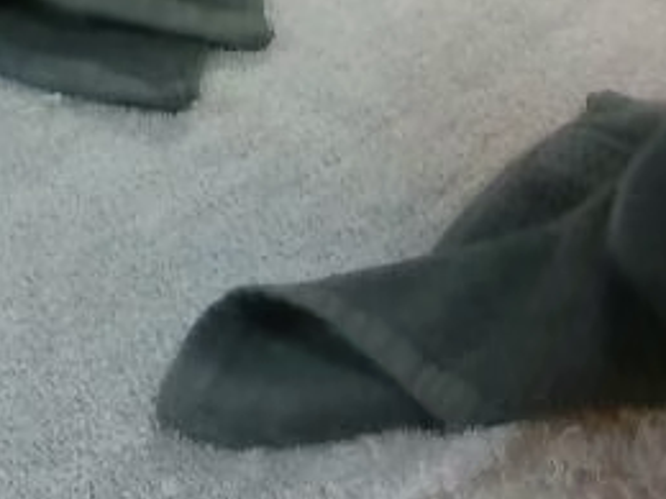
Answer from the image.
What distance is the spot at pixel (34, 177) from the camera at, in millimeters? 542 mm
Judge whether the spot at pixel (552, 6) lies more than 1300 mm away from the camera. no
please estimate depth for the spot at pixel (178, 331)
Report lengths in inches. 19.9 in
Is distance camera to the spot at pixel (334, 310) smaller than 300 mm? no
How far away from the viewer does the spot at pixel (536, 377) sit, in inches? 19.5 in
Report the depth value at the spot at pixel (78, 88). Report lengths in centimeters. 57.2 cm
